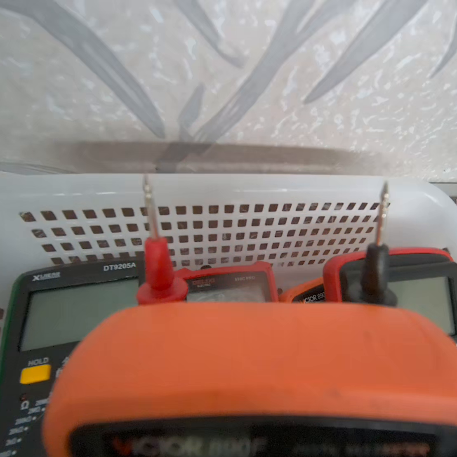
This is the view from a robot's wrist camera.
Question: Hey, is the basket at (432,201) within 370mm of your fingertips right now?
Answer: yes

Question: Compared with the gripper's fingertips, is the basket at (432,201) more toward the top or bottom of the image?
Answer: top

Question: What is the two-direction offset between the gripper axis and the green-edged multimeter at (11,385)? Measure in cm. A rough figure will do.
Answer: left by 13cm, then down by 4cm

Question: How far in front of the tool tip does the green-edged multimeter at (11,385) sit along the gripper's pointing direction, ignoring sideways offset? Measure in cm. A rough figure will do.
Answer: approximately 4cm

